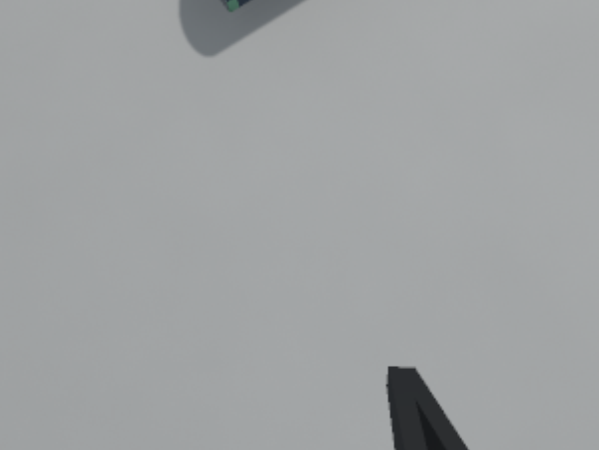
(1) What distance is the spot at pixel x=379, y=383 from the camera at? Give it in cm.
Solution: 22.1 centimeters
(2) Estimate depth: the spot at pixel x=10, y=263. Give it in cm.
Solution: 23.1 centimeters
(3) camera to the spot at pixel x=60, y=355 distance pls
Give it in cm.
Solution: 22.7 centimeters
(4) From this vantage point, how far off is the spot at pixel x=50, y=227? Give it in cm.
Solution: 23.2 centimeters
(5) What depth would a depth sensor at the camera report for the spot at pixel x=22, y=421? Give it in cm.
Solution: 22.5 centimeters
